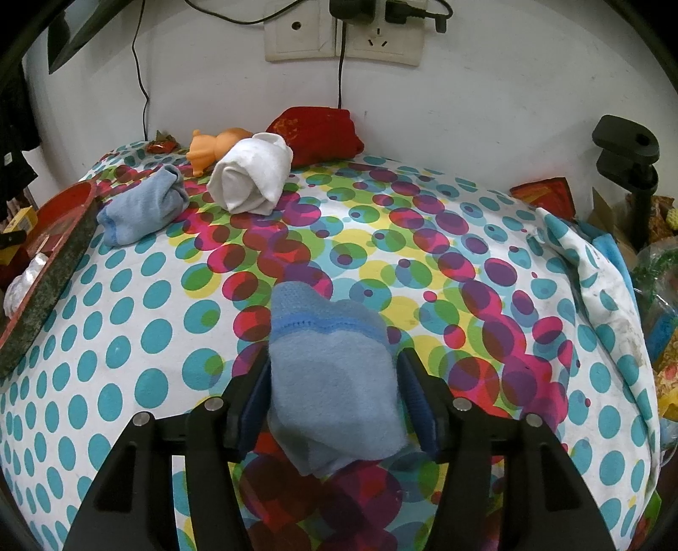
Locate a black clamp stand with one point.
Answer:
(626,161)

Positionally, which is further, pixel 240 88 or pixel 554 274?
pixel 240 88

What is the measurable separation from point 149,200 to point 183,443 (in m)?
0.19

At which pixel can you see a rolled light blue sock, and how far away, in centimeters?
[334, 373], 8.0 centimeters

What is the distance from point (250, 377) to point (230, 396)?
0.01 m

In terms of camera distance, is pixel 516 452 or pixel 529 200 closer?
pixel 516 452

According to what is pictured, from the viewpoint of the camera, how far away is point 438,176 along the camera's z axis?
0.816 feet

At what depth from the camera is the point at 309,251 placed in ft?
0.57

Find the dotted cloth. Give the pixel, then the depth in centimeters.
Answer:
(423, 254), 17.4 centimeters

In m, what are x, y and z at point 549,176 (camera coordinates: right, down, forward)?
(0.239, -0.125, 0.203)

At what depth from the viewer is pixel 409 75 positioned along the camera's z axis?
0.19m

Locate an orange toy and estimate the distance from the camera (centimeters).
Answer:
[211, 148], 22.6 centimeters

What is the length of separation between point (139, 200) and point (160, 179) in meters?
0.03

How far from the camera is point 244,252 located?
173mm

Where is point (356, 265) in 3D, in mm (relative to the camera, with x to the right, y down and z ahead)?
(11, -14, 166)

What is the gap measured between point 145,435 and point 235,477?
5.5 cm

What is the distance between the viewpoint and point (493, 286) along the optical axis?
15.7 centimetres

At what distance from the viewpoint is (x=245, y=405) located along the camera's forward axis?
0.07 meters

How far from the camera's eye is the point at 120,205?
162 millimetres

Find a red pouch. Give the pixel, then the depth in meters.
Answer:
(318, 131), 0.219 meters

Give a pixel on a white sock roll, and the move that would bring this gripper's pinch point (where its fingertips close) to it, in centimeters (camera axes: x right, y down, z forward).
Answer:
(251, 178), offset (-6.4, -11.6, 4.3)

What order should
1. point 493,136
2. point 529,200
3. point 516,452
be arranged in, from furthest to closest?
point 529,200 > point 493,136 > point 516,452

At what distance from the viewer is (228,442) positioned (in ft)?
0.20
